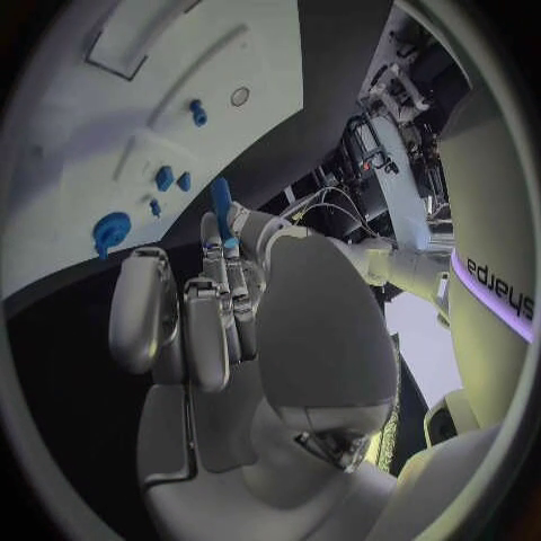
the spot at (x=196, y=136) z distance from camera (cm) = 14.3
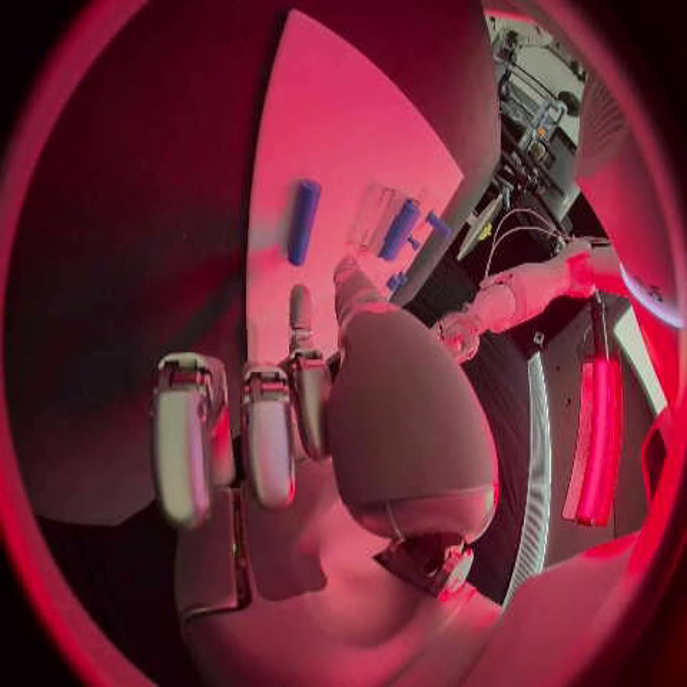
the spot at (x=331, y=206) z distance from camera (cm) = 14.2
